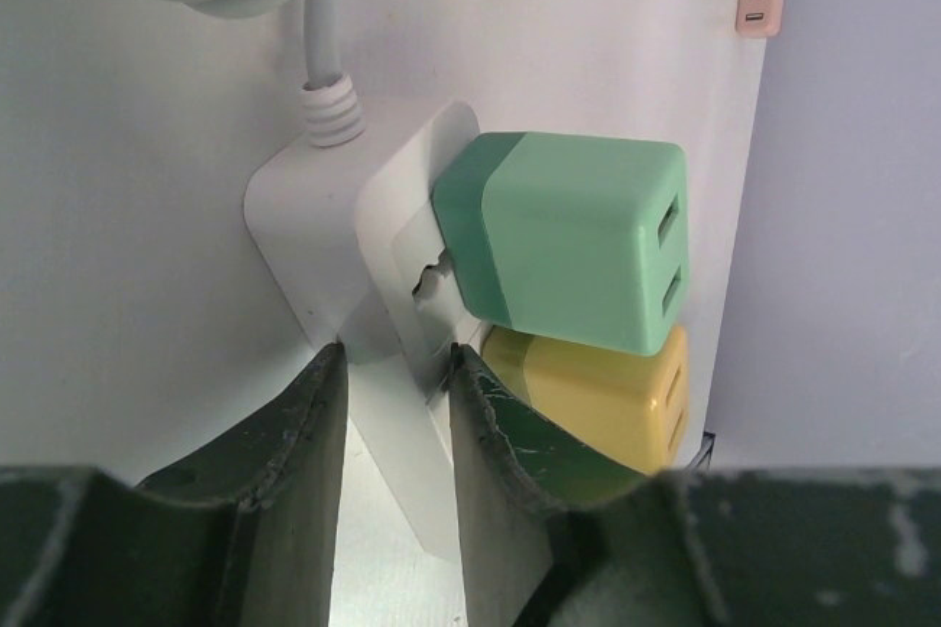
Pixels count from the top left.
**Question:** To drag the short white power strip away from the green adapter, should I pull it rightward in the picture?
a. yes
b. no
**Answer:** b. no

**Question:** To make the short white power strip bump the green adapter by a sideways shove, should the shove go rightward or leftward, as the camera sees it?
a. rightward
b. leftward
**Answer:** a. rightward

